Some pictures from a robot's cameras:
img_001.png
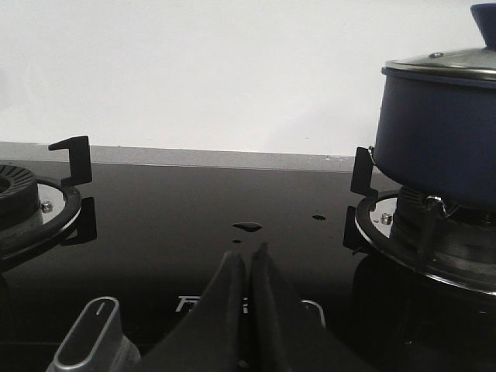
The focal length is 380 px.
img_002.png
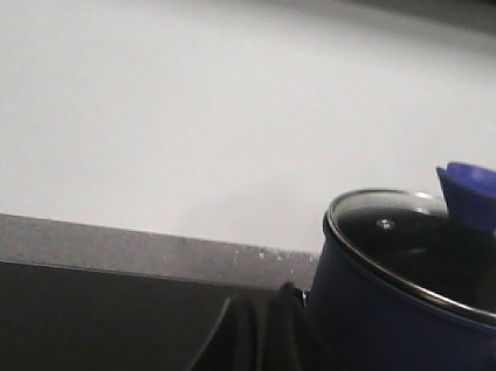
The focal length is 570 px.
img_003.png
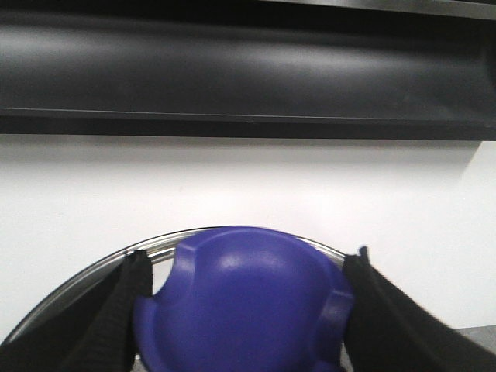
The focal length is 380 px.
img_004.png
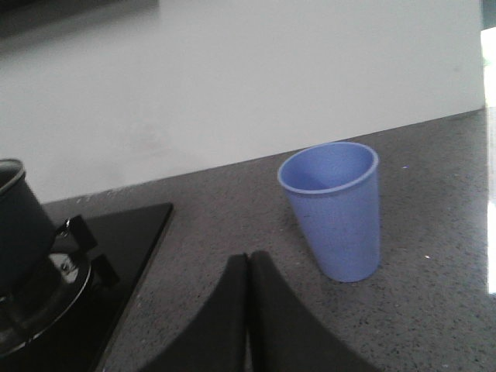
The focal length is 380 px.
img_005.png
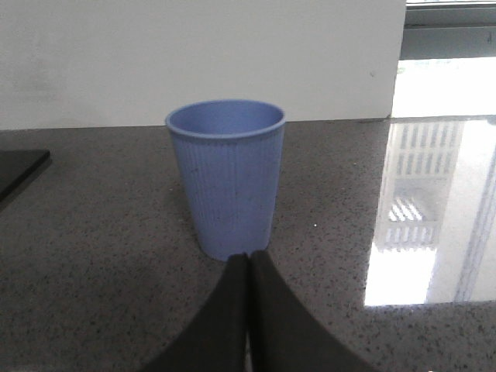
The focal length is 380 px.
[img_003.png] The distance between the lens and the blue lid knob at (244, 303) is 10.8 centimetres.
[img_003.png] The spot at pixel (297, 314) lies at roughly 10.7 centimetres from the camera.
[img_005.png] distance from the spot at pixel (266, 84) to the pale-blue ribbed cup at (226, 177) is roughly 32.3 centimetres
